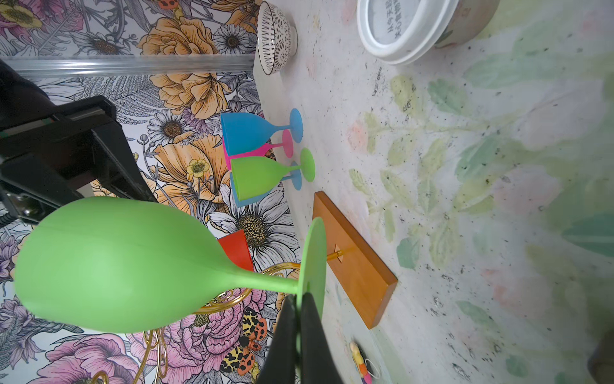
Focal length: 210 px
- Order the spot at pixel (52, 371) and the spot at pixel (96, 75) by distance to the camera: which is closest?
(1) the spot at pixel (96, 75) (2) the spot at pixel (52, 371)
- (2) the spot at pixel (52, 371)
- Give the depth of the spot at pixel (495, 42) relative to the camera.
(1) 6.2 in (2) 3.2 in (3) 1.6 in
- (1) 6.2 in
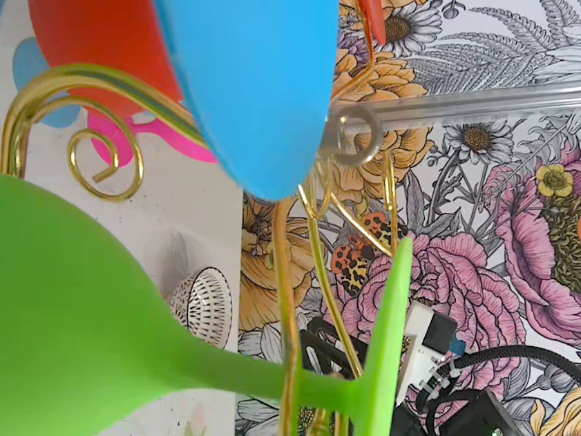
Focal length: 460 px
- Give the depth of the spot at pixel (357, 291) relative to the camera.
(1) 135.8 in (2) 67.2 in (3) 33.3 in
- (3) 33.3 in
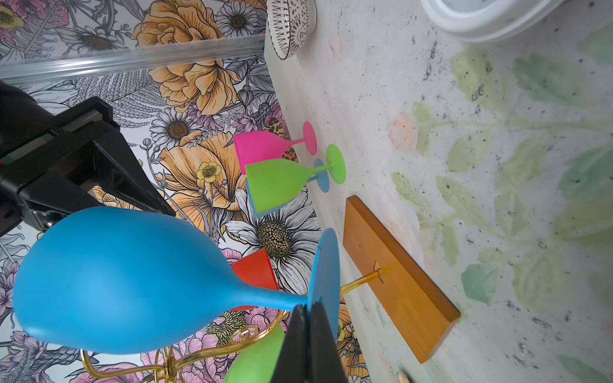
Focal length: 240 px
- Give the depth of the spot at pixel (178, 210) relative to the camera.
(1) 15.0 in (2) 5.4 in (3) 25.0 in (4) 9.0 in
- (3) 25.0 in
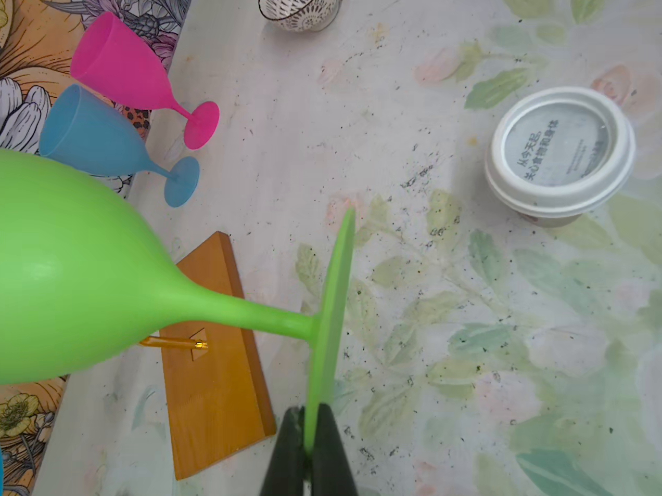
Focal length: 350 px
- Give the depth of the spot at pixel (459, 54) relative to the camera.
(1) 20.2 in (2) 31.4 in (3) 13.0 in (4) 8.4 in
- (3) 13.0 in
